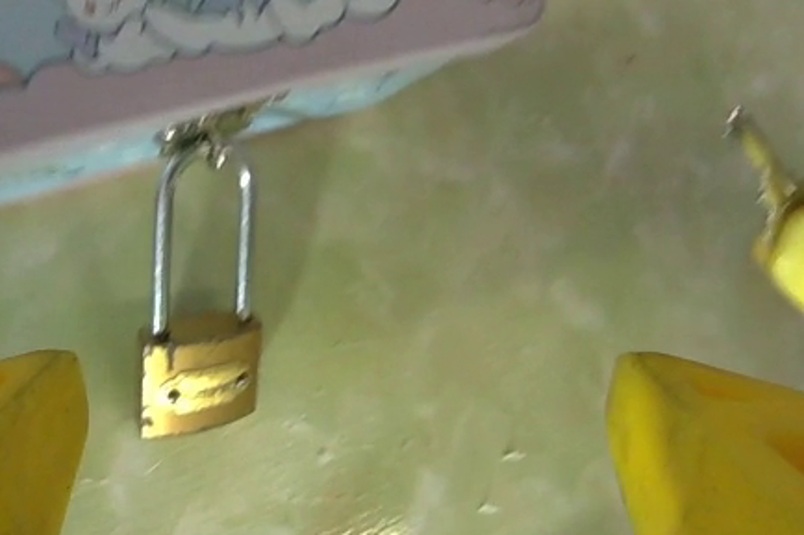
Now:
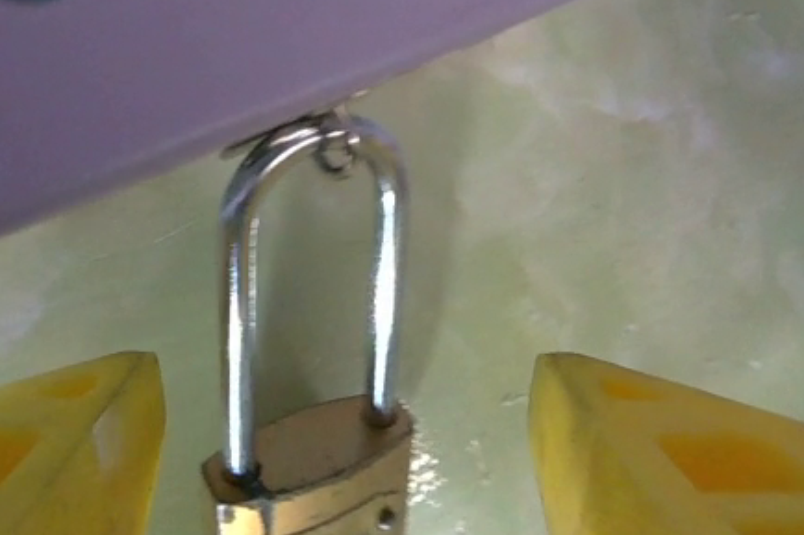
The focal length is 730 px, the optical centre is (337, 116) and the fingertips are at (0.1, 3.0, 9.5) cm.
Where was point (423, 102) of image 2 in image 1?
[299, 153]
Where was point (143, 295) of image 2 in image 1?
[115, 246]
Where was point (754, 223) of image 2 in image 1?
[535, 253]
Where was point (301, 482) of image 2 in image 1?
[192, 340]
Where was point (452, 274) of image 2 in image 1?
[307, 261]
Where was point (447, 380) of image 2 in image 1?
[298, 325]
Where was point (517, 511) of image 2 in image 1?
[338, 415]
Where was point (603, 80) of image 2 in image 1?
[426, 152]
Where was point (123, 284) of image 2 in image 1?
[105, 238]
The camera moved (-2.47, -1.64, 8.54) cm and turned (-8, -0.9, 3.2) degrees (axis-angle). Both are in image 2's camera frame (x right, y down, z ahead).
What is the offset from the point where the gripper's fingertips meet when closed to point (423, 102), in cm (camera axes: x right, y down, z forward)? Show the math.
Match in image 1: (299, 153)
Lens distortion: small
Corrected for the turn = (299, 153) rotated by (8, 0.9, -3.2) degrees = (310, 53)
Disparity in x = 310 - 423 = -113 px
Pixels from centre = 310 - 337 = -27 px
Depth = (focal length · move right - pixels from centre · move ahead) / disparity = (730 · (-2.47) - (-27) · 8.54) / (-113) = (-1803.1 - (-230.58)) / (-113) = -1572.52 / (-113) = 13.9 cm
Right of the camera = (x - centre x) · depth / focal length = (423 - 337) · 13.9 / 730 = 1.6 cm
Down from the camera = (y - centre y) · depth / focal length = (102 - 116) · 13.9 / 730 = -0.3 cm
From the fingertips = (right, down, depth) - fingertips = (1.6, -0.3, 13.9) - (0.1, 3.0, 9.5) = (1.5, -3.3, 4.4) cm
Between the fingers? no
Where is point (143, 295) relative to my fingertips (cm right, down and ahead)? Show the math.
Match in image 1: (115, 246)
Lens distortion: small
Corrected for the turn = (115, 246) rotated by (8, 0.9, -3.2) degrees = (136, 154)
Disparity in y = 154 - 295 = -141 px
Pixels from centre = 154 - 116 = 38 px
Depth = (focal length · move down - pixels from centre · move ahead) / disparity = (730 · (-1.64) - 38 · 8.54) / (-141) = (-1197.2 - 324.52) / (-141) = -1521.72 / (-141) = 10.8 cm
Right of the camera = (x - centre x) · depth / focal length = (143 - 337) · 10.8 / 730 = -2.9 cm
Down from the camera = (y - centre y) · depth / focal length = (295 - 116) · 10.8 / 730 = 2.6 cm
From the fingertips = (right, down, depth) - fingertips = (-2.9, 2.6, 10.8) - (0.1, 3.0, 9.5) = (-3.0, -0.4, 1.3) cm
Between the fingers? maybe
